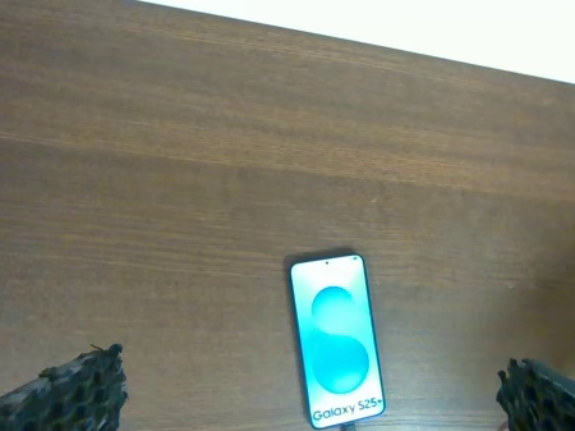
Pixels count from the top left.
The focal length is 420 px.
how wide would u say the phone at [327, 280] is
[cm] Around 7.3 centimeters.
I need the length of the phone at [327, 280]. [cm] Around 15.4 centimeters.
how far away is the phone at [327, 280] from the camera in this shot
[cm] Around 39.7 centimeters.
